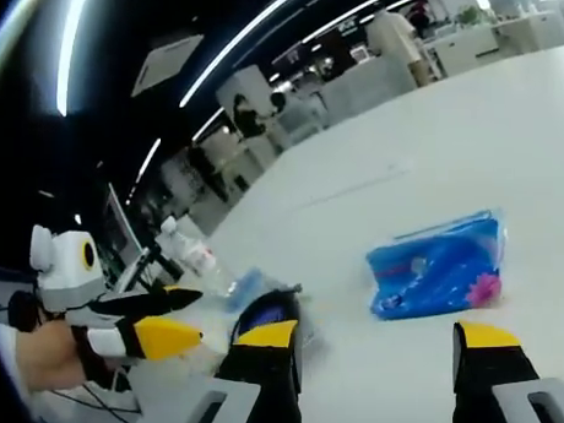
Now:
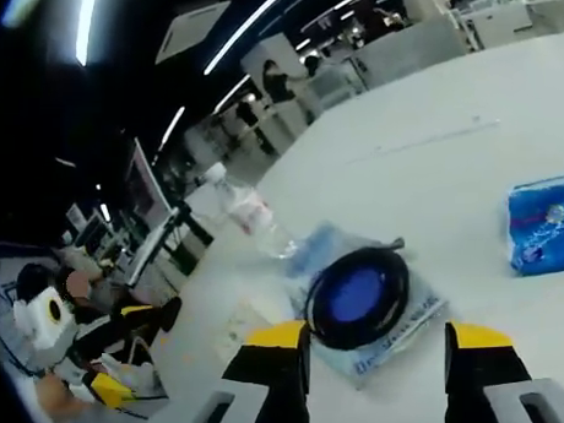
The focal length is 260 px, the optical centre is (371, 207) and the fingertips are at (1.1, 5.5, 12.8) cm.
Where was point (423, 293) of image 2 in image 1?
[307, 331]
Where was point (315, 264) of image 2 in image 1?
[246, 301]
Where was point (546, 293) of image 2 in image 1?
[400, 336]
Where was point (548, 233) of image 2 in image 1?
[409, 283]
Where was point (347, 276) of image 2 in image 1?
[259, 314]
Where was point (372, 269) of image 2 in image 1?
[275, 308]
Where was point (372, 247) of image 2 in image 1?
[279, 289]
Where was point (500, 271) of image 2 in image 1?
[367, 315]
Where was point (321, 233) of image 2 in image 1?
[251, 277]
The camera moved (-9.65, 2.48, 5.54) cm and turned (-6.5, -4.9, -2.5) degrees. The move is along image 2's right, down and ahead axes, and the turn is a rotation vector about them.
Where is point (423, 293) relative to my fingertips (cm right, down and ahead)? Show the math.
In image 1: (307, 331)
Lens distortion: too large to triangulate
Estimated depth ≈ 21.4 cm
Right of the camera ≈ 4.5 cm
Down from the camera ≈ 7.5 cm
Offset = (right, down, depth) − fingertips = (4.5, 7.5, 21.4) − (1.1, 5.5, 12.8) = (3.4, 2.0, 8.6) cm
Between the fingers? no
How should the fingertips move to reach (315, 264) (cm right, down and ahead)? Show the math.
In image 1: (246, 301)
Lens distortion: too large to triangulate
Estimated depth ≈ 31.6 cm
Right of the camera ≈ -7.0 cm
Down from the camera ≈ 7.1 cm
Offset = (right, down, depth) − fingertips = (-7.0, 7.1, 31.6) − (1.1, 5.5, 12.8) = (-8.1, 1.6, 18.8) cm
Between the fingers? no
